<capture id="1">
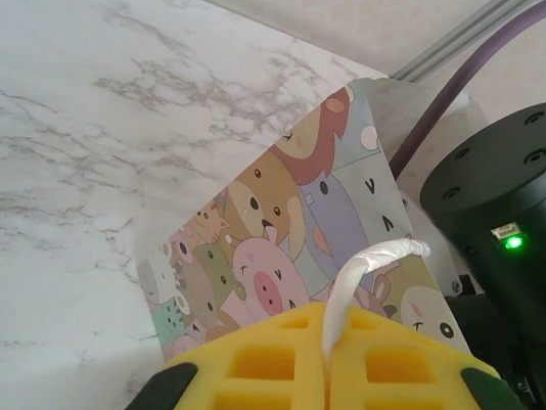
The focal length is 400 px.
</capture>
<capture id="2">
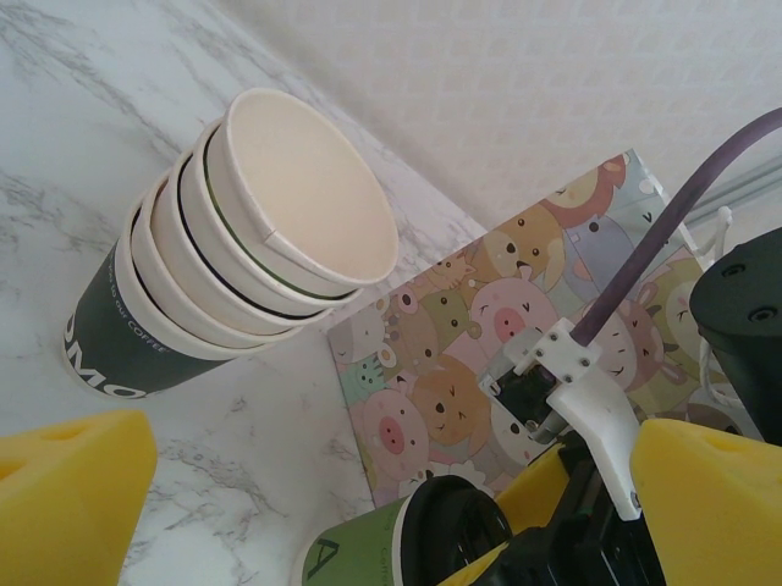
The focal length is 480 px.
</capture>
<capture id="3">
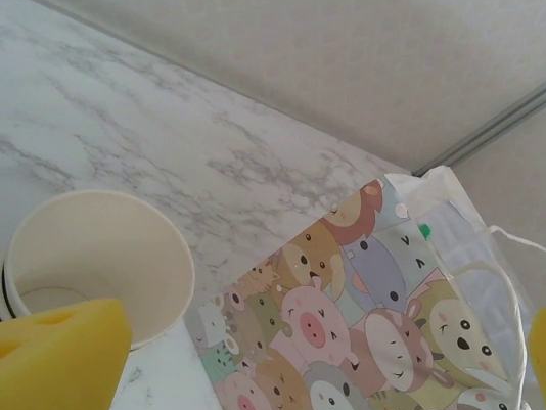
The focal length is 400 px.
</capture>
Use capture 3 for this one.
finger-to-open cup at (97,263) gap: 8.4 inches
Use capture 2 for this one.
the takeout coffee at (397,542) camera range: 9.2 inches
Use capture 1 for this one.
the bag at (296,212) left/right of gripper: left
